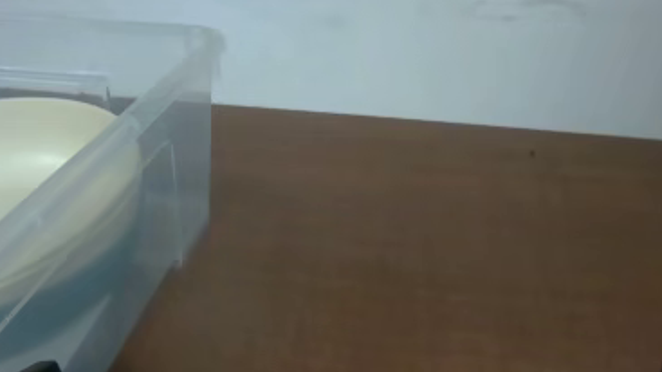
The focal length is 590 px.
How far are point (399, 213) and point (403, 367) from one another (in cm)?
15.6

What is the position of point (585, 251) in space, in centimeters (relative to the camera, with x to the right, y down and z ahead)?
(18.4, 4.8, 41.6)

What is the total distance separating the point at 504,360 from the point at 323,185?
0.216 m

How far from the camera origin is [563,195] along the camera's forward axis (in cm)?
48.2

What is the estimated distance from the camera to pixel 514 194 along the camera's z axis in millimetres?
483

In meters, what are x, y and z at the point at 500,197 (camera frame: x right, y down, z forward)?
(0.140, 0.010, 0.477)

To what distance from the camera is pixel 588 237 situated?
43.0 cm

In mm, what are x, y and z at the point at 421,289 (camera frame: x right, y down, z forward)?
(59, 67, 378)

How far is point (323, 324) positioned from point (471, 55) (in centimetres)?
33.6

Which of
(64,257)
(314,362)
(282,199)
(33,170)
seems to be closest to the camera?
(64,257)

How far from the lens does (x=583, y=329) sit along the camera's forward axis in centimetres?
34.7

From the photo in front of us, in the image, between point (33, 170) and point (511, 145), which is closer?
point (33, 170)

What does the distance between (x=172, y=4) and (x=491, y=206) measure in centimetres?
37.5

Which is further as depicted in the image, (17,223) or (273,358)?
(273,358)

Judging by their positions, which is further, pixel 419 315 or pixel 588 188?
pixel 588 188

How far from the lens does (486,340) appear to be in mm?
339

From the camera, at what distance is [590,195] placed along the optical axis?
1.582 feet

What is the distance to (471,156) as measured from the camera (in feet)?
1.772

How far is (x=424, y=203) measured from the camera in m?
0.469

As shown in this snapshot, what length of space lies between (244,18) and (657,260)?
1.407ft

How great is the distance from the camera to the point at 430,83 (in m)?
0.590

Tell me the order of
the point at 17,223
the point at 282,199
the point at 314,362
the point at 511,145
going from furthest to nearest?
the point at 511,145
the point at 282,199
the point at 314,362
the point at 17,223

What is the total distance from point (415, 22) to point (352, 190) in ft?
0.627
